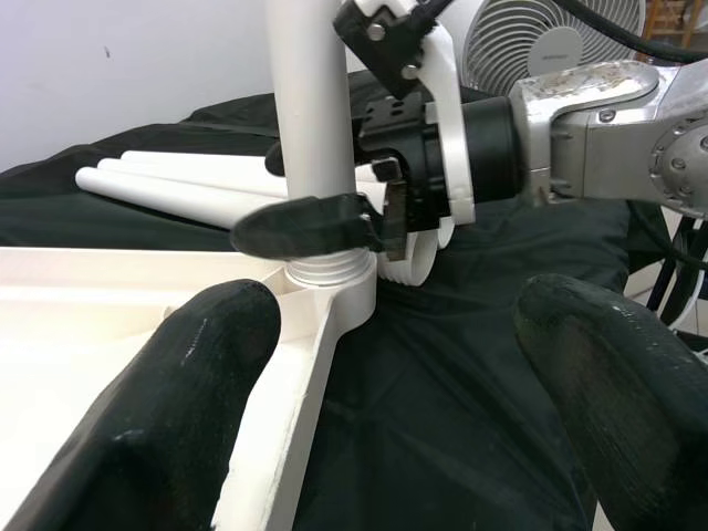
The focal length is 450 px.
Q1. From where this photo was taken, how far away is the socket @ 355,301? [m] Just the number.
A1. 0.262

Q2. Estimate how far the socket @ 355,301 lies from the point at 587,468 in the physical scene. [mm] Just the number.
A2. 192

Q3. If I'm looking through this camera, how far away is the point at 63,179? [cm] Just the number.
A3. 47.4

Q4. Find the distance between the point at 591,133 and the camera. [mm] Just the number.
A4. 188

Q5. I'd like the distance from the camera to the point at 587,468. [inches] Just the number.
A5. 3.0

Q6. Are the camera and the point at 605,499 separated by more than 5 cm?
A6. Yes

